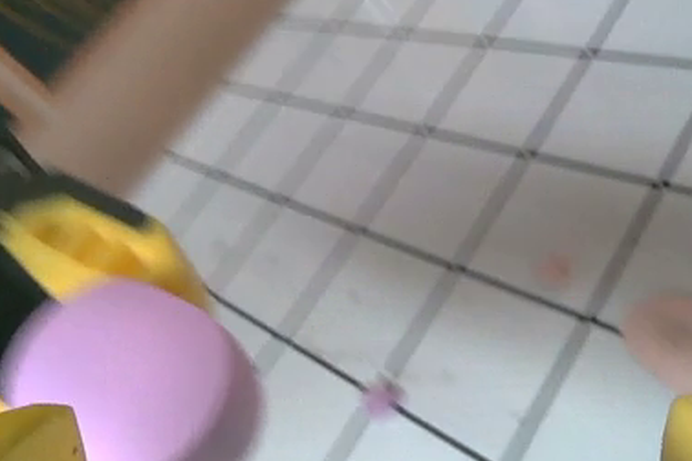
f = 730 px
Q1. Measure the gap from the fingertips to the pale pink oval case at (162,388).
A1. ~2.5 in

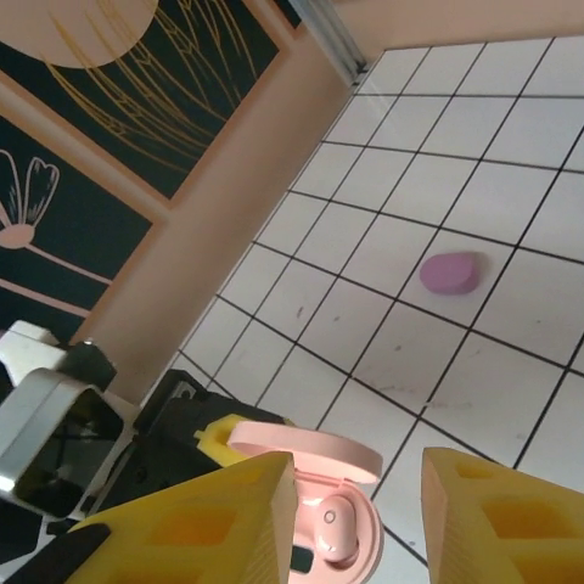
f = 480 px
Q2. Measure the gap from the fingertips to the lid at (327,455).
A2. ~2.7 in

